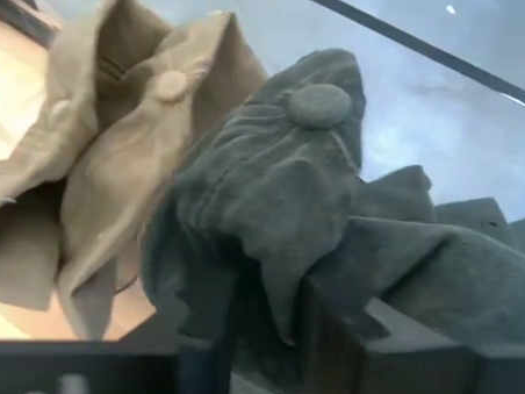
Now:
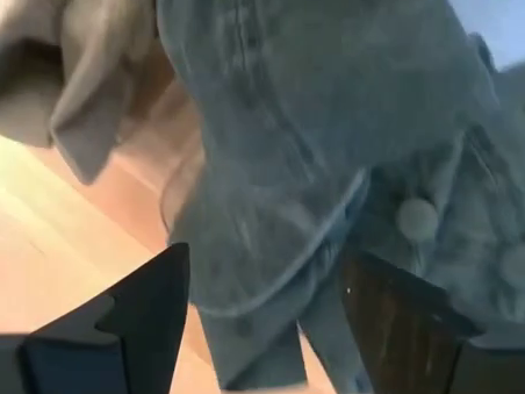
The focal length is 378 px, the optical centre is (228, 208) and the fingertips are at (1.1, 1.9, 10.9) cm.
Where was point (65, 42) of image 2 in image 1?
[76, 181]
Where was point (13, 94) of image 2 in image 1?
[3, 245]
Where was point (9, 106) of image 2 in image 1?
out of view
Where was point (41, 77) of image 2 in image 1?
[39, 222]
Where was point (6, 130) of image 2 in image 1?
out of view
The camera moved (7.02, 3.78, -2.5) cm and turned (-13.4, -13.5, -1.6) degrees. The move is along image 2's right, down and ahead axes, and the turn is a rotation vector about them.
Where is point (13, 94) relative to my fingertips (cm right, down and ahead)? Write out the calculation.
Match in image 1: (3, 245)
Lens distortion: small
With the camera's turn undone = (3, 245) rotated by (13.4, 13.5, 1.6) degrees = (110, 152)
Disparity in x = 110 - 13 = 97 px
Pixels from centre = 110 - 228 = -118 px
Depth = (focal length × move right - pixels from centre × move ahead) / disparity = (378 × 7.02 - (-118) × (-2.5)) / 97 = (2653.56 - 295) / 97 = 2358.56 / 97 = 24.3 cm
Right of the camera ≈ -14.0 cm
Down from the camera ≈ -7.4 cm
Offset = (right, down, depth) - fingertips = (-14.0, -7.4, 24.3) - (1.1, 1.9, 10.9) = (-15.1, -9.3, 13.4) cm
Would the fingertips close on that exact spot? no
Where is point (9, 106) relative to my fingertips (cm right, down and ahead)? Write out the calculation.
Match in image 1: out of view, so can't triangulate
Depth ≈ 23.3 cm
Right of the camera ≈ -13.6 cm
Down from the camera ≈ -6.4 cm
Offset = (right, down, depth) - fingertips = (-13.6, -6.4, 23.3) - (1.1, 1.9, 10.9) = (-14.7, -8.3, 12.4) cm
Would the fingertips close on that exact spot? no
